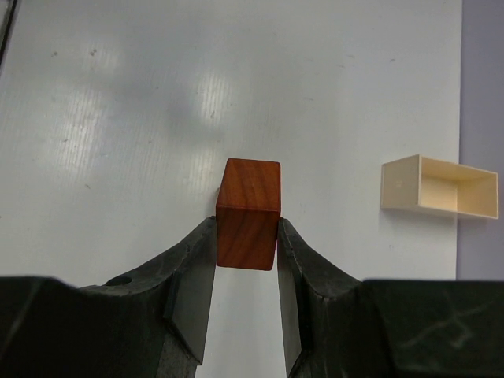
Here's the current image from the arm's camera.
[request] Camera distance of the reddish-brown block? Give it in cm. Tell me briefly.
[reply] Estimated at 13.9 cm.
[request] I'd like the real length of the reddish-brown block, please. Give it in cm. Tell me briefly.
[reply] Around 5.7 cm, longest side.
[request] For my lab report, what is the width of the reddish-brown block? Give it in cm. Tell me briefly.
[reply] It measures about 2.9 cm.
